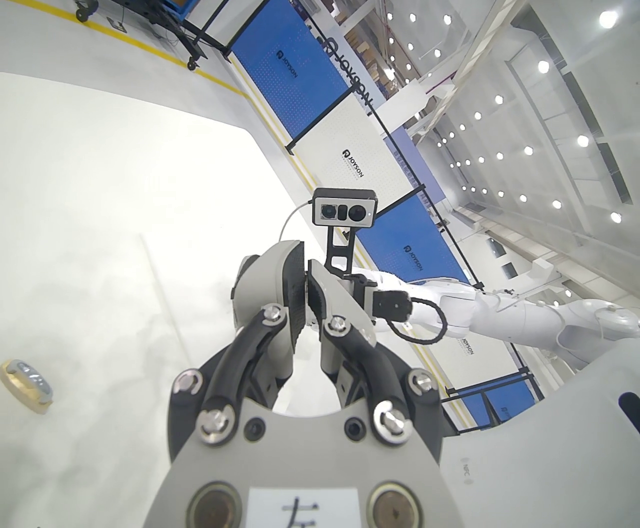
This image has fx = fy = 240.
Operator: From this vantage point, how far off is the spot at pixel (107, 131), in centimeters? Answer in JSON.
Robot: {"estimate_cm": 34.0}
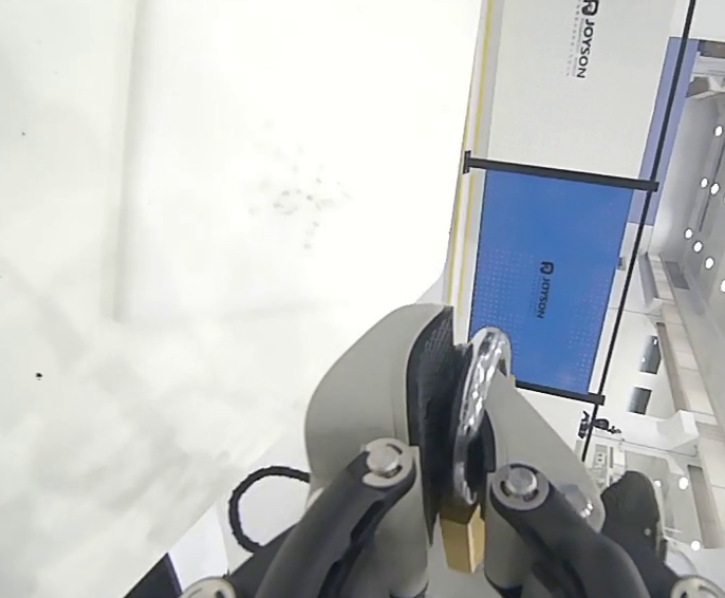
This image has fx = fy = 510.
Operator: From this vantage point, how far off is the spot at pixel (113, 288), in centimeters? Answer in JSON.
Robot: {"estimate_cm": 24.5}
